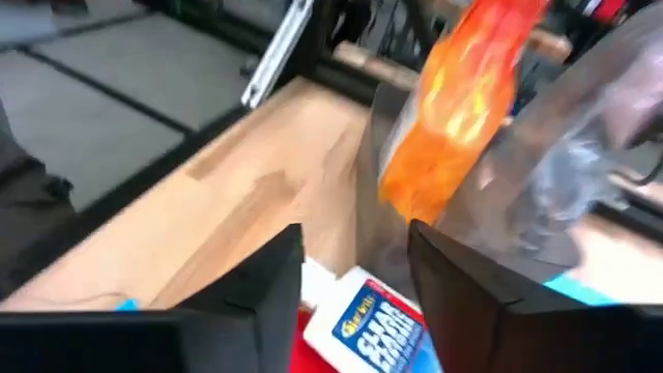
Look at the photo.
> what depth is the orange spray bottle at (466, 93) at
21.5 cm
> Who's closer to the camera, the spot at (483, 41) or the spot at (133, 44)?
the spot at (483, 41)
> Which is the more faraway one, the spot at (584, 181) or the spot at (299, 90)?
the spot at (299, 90)
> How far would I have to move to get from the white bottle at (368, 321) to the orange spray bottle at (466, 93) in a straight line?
15.6 cm
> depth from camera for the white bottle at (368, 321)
20.2 cm
